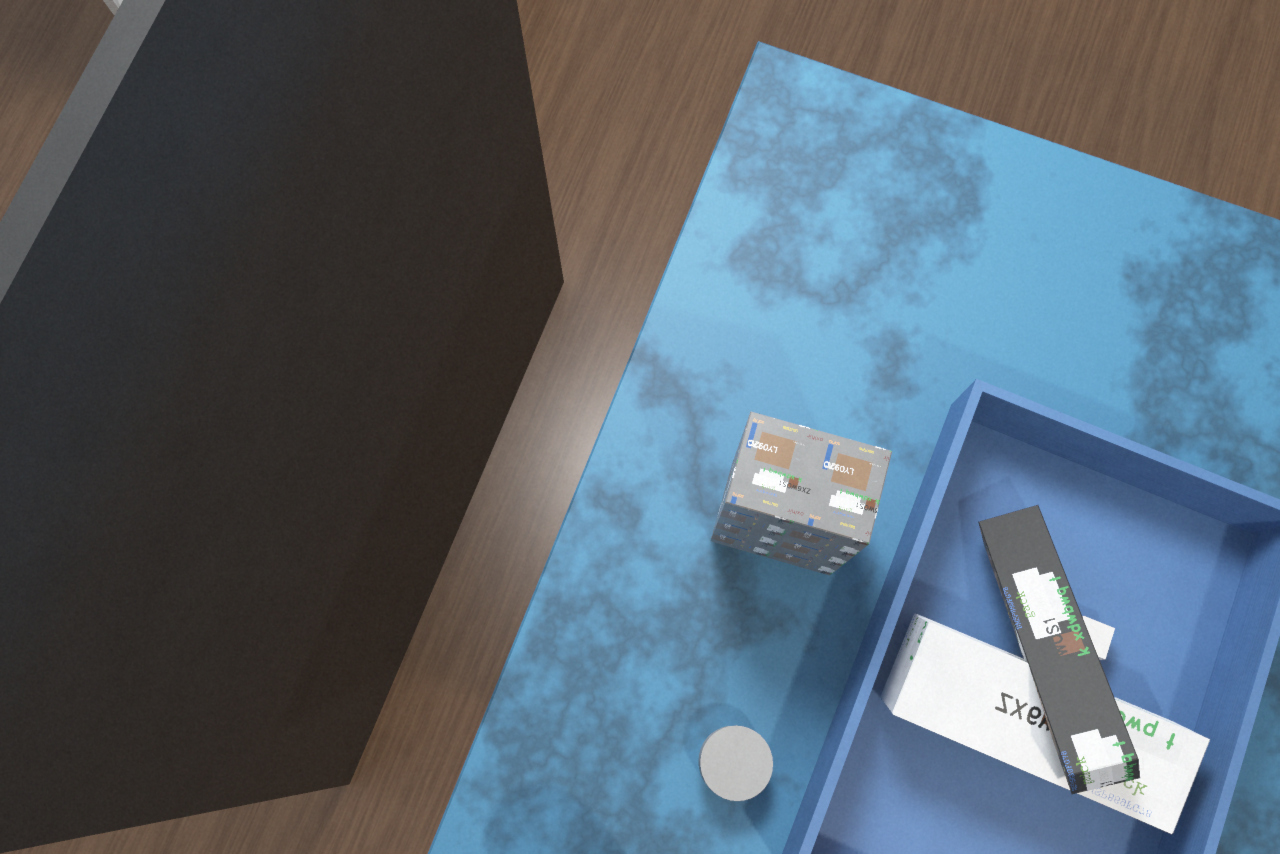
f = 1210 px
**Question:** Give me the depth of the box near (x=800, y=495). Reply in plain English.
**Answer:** From the viewpoint of this photo, the box near (x=800, y=495) is 784 mm away.

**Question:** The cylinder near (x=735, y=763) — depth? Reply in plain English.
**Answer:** The cylinder near (x=735, y=763) appears at a camera distance of 877 mm.

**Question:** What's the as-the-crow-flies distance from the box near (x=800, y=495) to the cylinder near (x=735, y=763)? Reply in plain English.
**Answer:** In the real scene, the box near (x=800, y=495) and the cylinder near (x=735, y=763) are separated by 223 mm, point to point.

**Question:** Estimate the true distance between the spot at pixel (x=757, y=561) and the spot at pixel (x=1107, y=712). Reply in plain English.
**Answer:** The vector from the spot at pixel (x=757, y=561) to the spot at pixel (x=1107, y=712) has a length of 273 mm.

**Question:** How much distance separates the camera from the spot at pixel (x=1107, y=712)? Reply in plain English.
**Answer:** Relative to the camera, the spot at pixel (x=1107, y=712) sits at a depth of 802 mm.

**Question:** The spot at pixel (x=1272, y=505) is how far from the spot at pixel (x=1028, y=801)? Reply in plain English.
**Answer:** Measured point to point, the spot at pixel (x=1028, y=801) and the spot at pixel (x=1272, y=505) are 280 mm apart.

